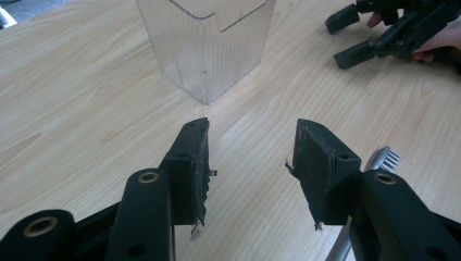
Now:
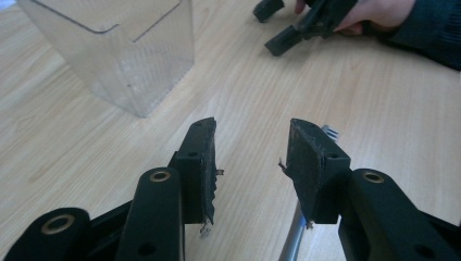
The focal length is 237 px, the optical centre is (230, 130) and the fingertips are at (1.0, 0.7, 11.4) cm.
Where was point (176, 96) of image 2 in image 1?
[239, 90]
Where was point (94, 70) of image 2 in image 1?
[174, 52]
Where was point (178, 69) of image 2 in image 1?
[246, 65]
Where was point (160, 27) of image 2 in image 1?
[246, 22]
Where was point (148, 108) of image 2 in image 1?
[212, 96]
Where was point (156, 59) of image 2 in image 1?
[232, 51]
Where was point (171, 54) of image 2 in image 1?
[245, 50]
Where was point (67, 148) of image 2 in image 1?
[135, 119]
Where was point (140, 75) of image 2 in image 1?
[213, 65]
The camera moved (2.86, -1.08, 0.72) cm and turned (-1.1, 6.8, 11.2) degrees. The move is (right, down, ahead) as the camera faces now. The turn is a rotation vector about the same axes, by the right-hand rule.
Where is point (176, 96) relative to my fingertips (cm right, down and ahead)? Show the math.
In image 1: (239, 90)
Lens distortion: small
Corrected for the turn = (239, 90) rotated by (1.1, -6.8, -11.2) degrees = (203, 87)
Parallax in x = 203 − 176 = 27 px
Pixels from centre = 203 − 230 = -27 px
Depth = (focal length × move right − pixels from centre × move ahead) ÷ parallax = (237 × 2.86 − (-27) × 0.72) ÷ 27 = (677.82 − (-19.44)) ÷ 27 = 697.26 ÷ 27 = 25.8 cm
Right of the camera = (x − centre x) × depth ÷ focal length = (176 − 230) × 25.8 ÷ 237 = -5.9 cm
Down from the camera = (y − centre y) × depth ÷ focal length = (96 − 130) × 25.8 ÷ 237 = -3.7 cm
From the fingertips = (right, down, depth) − fingertips = (-5.9, -3.7, 25.8) − (1.0, 0.7, 11.4) = (-6.9, -4.4, 14.4) cm
Would closing now pinch that exact spot? no
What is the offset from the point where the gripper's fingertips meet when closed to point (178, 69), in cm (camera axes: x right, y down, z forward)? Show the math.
In image 1: (246, 65)
Lens distortion: small
Corrected for the turn = (246, 65) rotated by (1.1, -6.8, -11.2) degrees = (205, 61)
Parallax in x = 205 − 178 = 27 px
Pixels from centre = 205 − 230 = -25 px
Depth = (focal length × move right − pixels from centre × move ahead) ÷ parallax = (237 × 2.86 − (-25) × 0.72) ÷ 27 = (677.82 − (-18)) ÷ 27 = 695.82 ÷ 27 = 25.8 cm
Right of the camera ≈ -5.7 cm
Down from the camera ≈ -6.8 cm
From the fingertips = (right, down, depth) − fingertips = (-5.7, -6.8, 25.8) − (1.0, 0.7, 11.4) = (-6.7, -7.5, 14.4) cm
Would closing now pinch that exact spot? no
